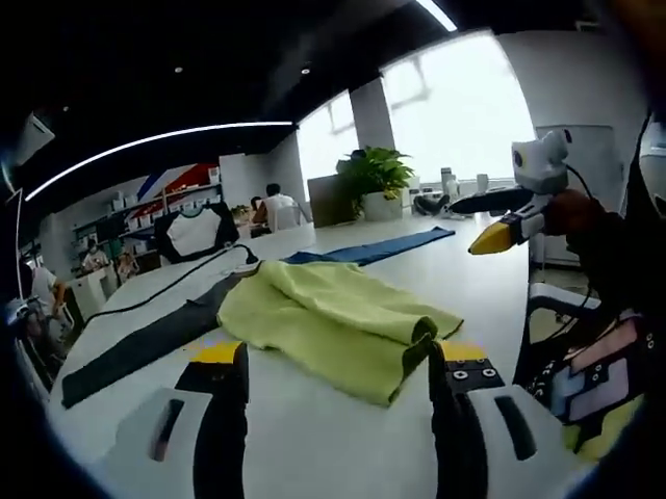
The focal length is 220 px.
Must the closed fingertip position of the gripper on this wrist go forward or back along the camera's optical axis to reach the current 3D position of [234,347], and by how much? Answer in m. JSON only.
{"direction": "back", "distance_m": 0.031}

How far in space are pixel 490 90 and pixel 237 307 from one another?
264.9 centimetres

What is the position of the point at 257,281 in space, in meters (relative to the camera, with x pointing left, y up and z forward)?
(0.157, -0.065, 0.389)

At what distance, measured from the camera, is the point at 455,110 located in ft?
5.999

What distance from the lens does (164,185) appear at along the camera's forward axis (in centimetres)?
370.1

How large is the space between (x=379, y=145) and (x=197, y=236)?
2.541 m

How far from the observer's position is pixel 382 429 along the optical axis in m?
0.095

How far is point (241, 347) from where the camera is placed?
98 mm

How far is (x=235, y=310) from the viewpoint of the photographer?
27.3 cm

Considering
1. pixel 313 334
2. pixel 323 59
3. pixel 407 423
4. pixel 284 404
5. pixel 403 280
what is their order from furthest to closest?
pixel 323 59 > pixel 403 280 > pixel 313 334 > pixel 284 404 > pixel 407 423

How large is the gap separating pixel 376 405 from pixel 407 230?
0.594 m

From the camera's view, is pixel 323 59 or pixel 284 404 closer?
pixel 284 404

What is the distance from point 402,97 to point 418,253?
2743mm

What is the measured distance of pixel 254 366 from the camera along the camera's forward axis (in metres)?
0.169

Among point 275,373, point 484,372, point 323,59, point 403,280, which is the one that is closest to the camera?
point 484,372

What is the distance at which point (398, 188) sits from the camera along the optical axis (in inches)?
39.09

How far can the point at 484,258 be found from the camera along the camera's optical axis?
0.318m

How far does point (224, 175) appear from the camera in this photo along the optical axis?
4.498 meters

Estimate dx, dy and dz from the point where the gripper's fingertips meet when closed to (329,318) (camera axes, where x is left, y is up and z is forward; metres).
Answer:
(0.009, -0.023, 0.093)

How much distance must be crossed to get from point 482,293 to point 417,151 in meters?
2.613

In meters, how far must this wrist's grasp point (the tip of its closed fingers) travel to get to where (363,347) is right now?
0.056

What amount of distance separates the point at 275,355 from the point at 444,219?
0.731 metres

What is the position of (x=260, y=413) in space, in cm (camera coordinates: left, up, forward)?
(5.8, -12.0, 11.6)

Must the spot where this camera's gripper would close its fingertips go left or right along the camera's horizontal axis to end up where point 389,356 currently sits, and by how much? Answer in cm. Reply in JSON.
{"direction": "right", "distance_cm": 3.9}

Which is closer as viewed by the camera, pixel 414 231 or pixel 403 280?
pixel 403 280

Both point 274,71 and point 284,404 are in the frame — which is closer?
point 284,404

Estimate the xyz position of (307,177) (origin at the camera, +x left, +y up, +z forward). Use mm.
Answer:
(677, 1415, 4246)
